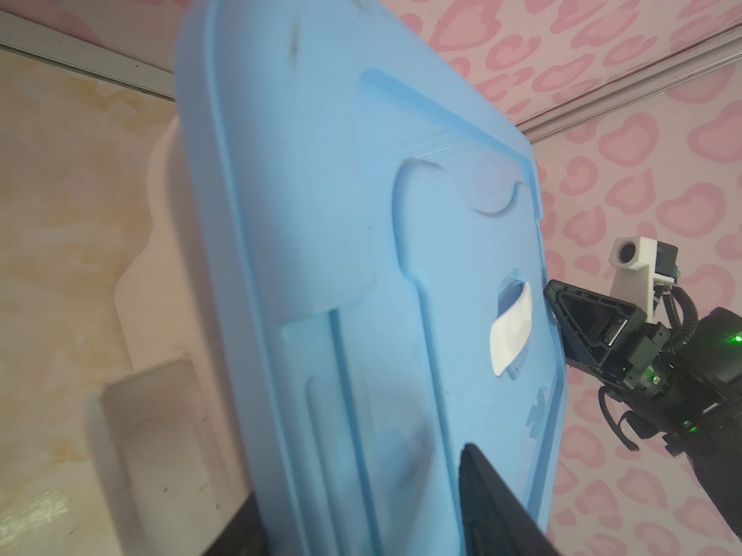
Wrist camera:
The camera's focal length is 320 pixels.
| tool tip to the blue lid (centimeters) | 8 |
